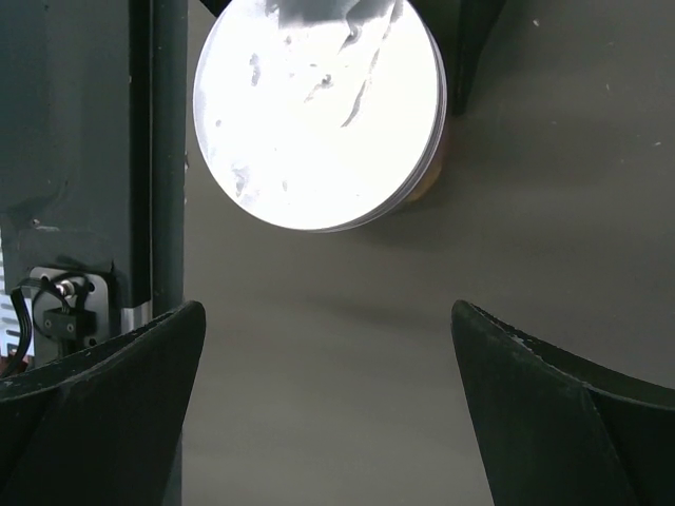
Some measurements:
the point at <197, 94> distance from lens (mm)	142
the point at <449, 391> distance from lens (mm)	231
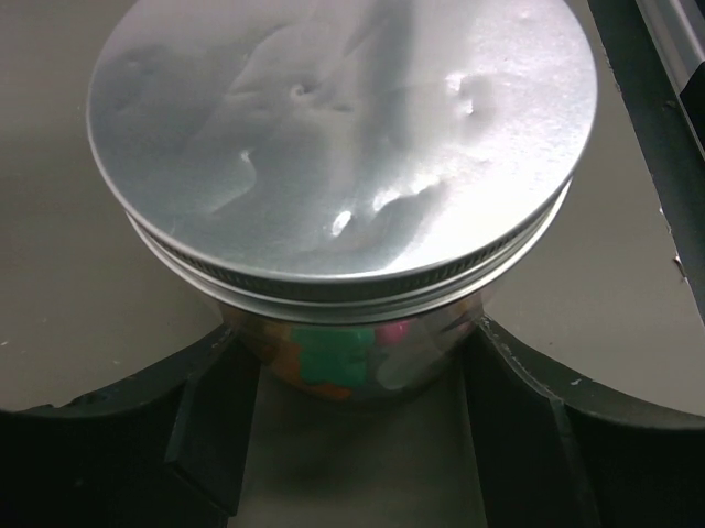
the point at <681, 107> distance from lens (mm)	207
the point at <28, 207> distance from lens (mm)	181
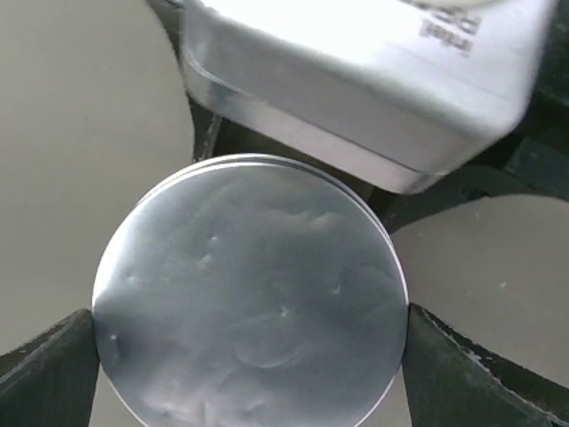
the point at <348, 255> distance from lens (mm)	135
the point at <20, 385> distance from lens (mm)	91
